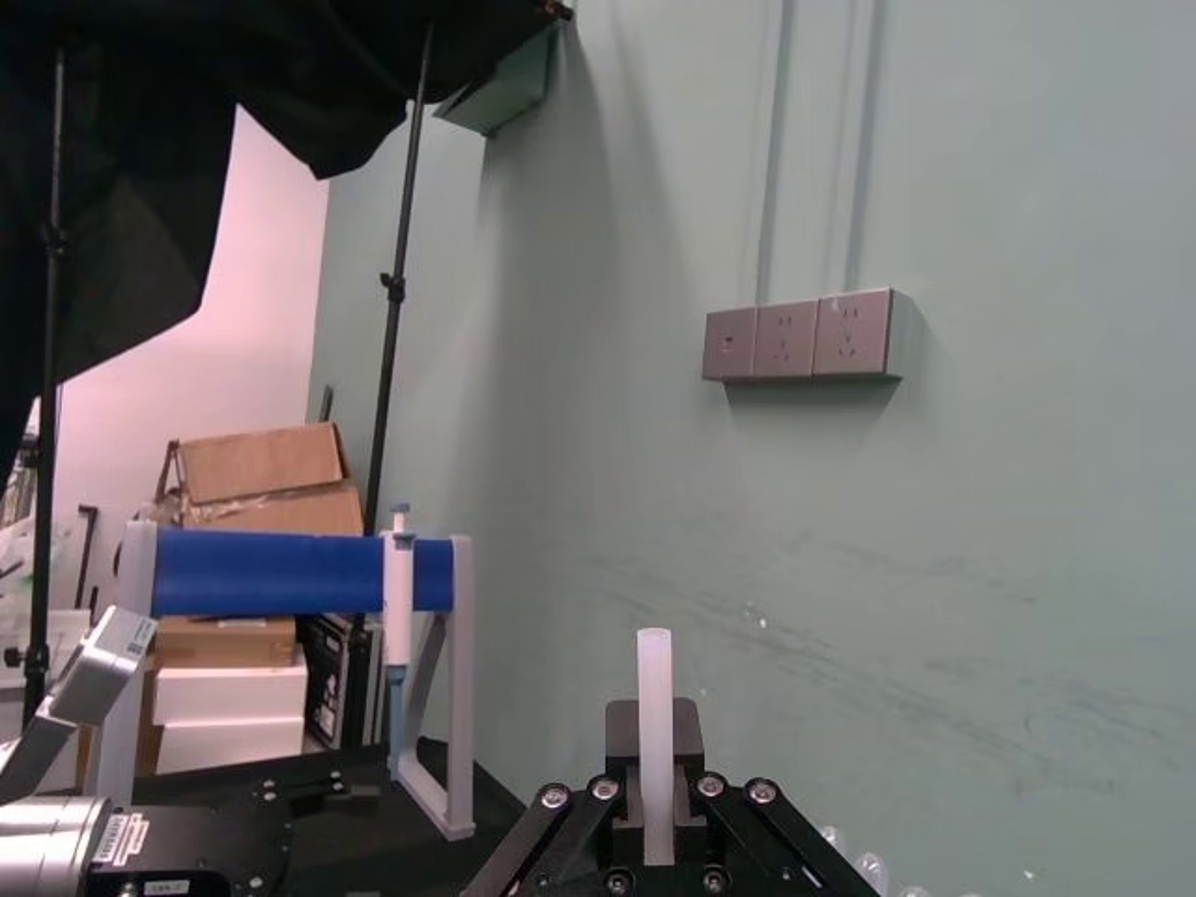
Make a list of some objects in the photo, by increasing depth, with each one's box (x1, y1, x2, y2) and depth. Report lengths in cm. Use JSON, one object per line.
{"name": "black cloth", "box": [135, 740, 523, 897], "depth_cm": 65.3}
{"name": "blue and white rack", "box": [88, 506, 477, 839], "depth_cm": 70.6}
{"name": "wall power socket", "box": [703, 288, 918, 383], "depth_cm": 75.6}
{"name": "black cloth", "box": [0, 0, 553, 475], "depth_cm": 112.1}
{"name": "white box", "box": [157, 716, 305, 774], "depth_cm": 156.3}
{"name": "white box", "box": [153, 648, 306, 725], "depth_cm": 158.3}
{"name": "brown cardboard box", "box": [153, 617, 295, 667], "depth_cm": 163.5}
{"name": "brown cardboard box", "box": [155, 422, 363, 534], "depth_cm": 178.0}

